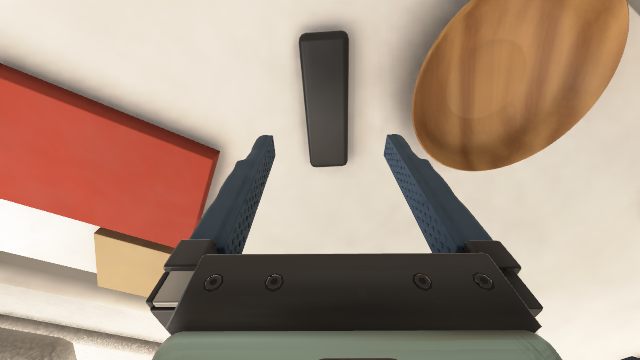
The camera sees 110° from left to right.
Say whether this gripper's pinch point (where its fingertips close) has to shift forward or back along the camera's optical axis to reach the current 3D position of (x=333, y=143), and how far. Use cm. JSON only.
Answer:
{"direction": "forward", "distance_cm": 10.8}

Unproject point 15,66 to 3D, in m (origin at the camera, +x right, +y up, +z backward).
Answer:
(-0.325, 0.121, -0.241)

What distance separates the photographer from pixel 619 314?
0.534m

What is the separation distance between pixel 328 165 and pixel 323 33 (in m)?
0.143

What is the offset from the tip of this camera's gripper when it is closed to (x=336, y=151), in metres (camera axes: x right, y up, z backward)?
(0.013, 0.010, -0.114)

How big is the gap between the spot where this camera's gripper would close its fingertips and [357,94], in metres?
0.122

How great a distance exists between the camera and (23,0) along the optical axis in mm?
211

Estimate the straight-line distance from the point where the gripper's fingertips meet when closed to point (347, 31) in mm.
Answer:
137

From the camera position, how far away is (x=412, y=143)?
0.291m

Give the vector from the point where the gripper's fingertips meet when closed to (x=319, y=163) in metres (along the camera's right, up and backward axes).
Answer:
(-0.008, -0.004, -0.123)

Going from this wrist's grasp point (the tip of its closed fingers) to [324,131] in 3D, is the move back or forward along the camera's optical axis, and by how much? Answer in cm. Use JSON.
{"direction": "forward", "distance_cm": 9.9}

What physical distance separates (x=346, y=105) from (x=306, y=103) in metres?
0.044

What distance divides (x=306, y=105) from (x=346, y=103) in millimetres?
44

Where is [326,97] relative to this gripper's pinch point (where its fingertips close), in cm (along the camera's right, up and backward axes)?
(0.0, 6.4, -7.8)

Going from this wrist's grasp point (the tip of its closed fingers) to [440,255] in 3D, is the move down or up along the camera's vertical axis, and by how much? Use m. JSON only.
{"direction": "down", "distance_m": 0.047}

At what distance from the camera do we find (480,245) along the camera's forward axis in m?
0.076

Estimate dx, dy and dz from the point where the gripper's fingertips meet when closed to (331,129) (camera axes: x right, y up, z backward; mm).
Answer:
(6, 33, -98)

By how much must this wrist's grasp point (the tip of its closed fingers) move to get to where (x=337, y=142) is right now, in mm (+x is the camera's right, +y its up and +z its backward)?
(14, 20, -107)

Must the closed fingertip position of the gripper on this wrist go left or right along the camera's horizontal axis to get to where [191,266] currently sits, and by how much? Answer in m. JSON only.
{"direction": "left", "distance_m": 0.047}

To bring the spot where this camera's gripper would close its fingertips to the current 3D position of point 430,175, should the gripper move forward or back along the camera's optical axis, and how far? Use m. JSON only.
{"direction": "back", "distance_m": 0.052}
